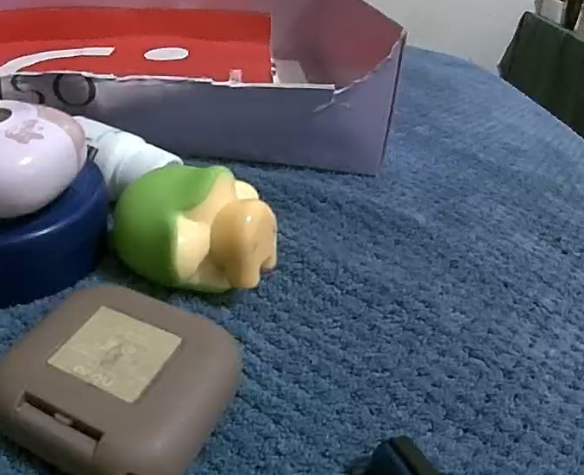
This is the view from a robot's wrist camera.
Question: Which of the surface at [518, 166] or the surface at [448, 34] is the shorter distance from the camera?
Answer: The surface at [518, 166].

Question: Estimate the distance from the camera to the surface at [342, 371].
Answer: 13.9 cm.

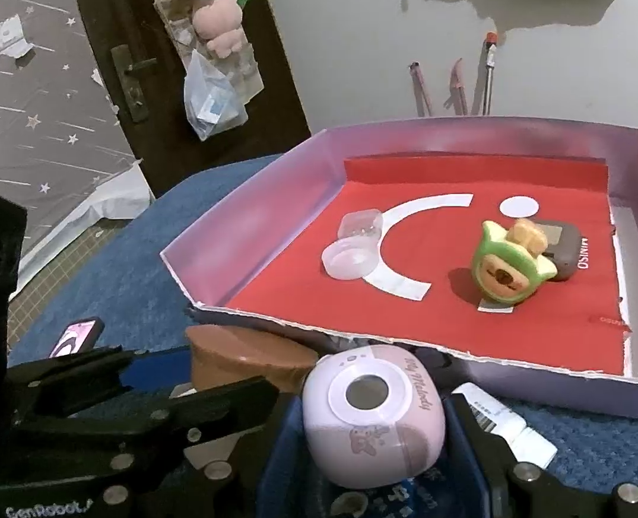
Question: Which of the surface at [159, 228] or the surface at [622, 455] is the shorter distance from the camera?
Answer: The surface at [622, 455].

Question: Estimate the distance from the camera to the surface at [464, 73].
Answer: 109.4 cm.

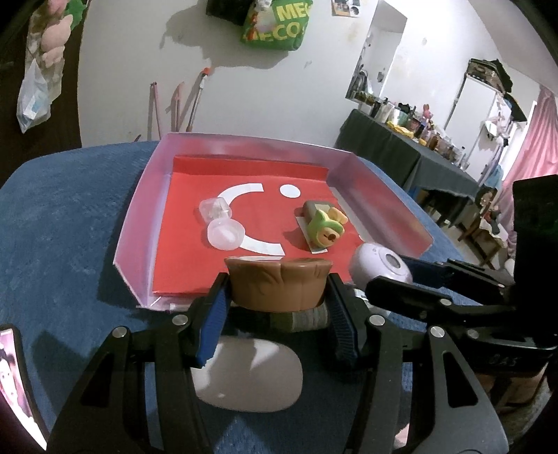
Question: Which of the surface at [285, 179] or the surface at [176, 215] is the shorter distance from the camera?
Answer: The surface at [176, 215].

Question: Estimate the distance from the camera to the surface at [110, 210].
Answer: 21.3 cm.

